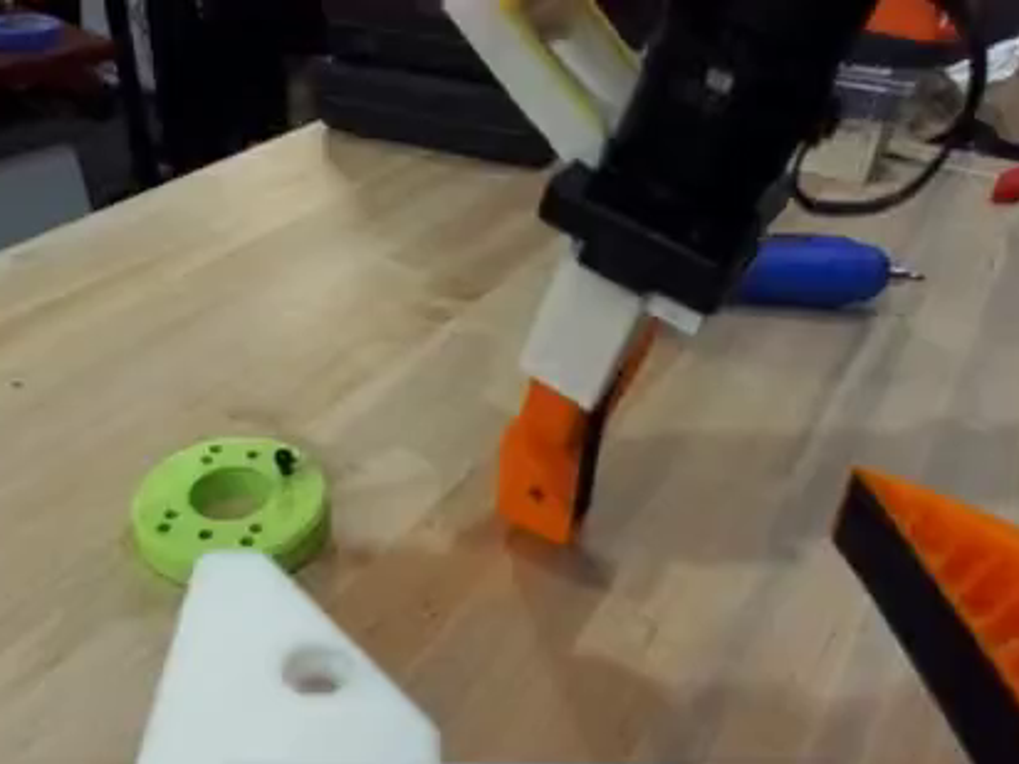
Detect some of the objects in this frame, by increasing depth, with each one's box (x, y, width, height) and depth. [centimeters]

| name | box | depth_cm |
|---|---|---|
| green plastic ring | [131, 438, 198, 143] | 43.0 |
| blue screwdriver | [737, 235, 186, 74] | 58.1 |
| black case | [312, 0, 242, 168] | 80.2 |

